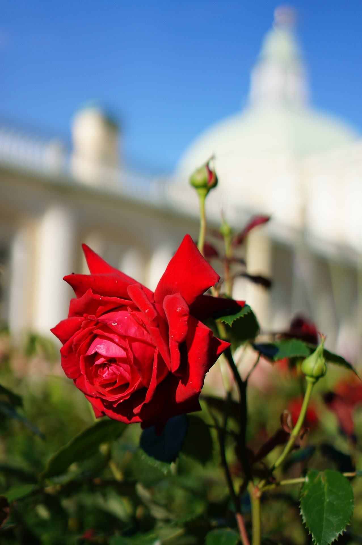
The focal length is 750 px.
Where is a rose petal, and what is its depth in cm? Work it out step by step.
Pixel: (196, 360)
Edge pixels: (182, 402), (207, 327)
Span in pixels = √((207 − 182)² + (402 − 327)²) = 79 px
Actual span ≈ 4.3 cm
Depth = focal length × actual span ÷ span in pixels = 750 × 4.3 ÷ 79 = 40.8 cm
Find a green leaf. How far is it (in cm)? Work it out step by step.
Pixel: (296, 352)
Edge pixels: (253, 344), (353, 367)
Span in pixels = √((353 − 253)² + (367 − 344)²) = 103 px
Actual span ≈ 6.8 cm
Depth = focal length × actual span ÷ span in pixels = 750 × 6.8 ÷ 103 = 49.5 cm
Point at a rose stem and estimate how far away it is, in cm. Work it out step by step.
Pixel: (243, 451)
Edge pixels: (228, 348), (258, 544)
Span in pixels = √((258 − 228)² + (544 − 348)²) = 198 px
Actual span ≈ 12.9 cm
Depth = focal length × actual span ÷ span in pixels = 750 × 12.9 ÷ 198 = 48.9 cm
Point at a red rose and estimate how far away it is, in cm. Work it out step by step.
Pixel: (141, 338)
Edge pixels: (94, 411), (199, 253)
Span in pixels = √((199 − 94)² + (411 − 253)²) = 190 px
Actual span ≈ 10.7 cm
Depth = focal length × actual span ÷ span in pixels = 750 × 10.7 ÷ 190 = 42.2 cm
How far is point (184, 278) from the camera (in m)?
0.434
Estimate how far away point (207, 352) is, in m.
0.413
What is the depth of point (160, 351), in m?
0.408
